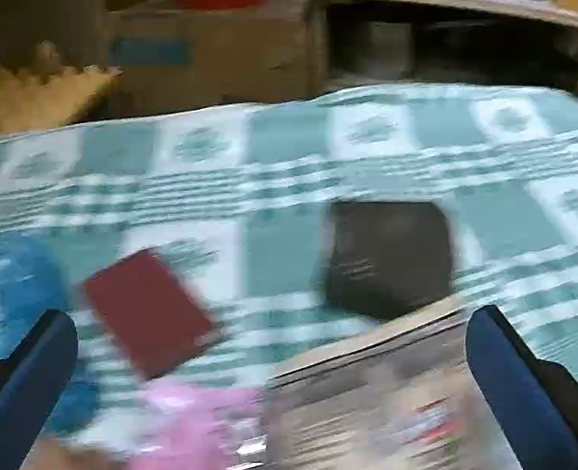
Camera distance of the blue crumpled wrapper in centimeters? Leave out the unit. -> 22.9
Give the pixel coordinates of the dark red flat packet. -> (150,311)
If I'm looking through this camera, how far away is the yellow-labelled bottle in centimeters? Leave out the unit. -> Not in this picture.
Point to a black flat packet, then give the depth in centimeters. -> (387,255), 24.3 centimetres
Locate the big grey-brown printed packet with one point. -> (394,459)
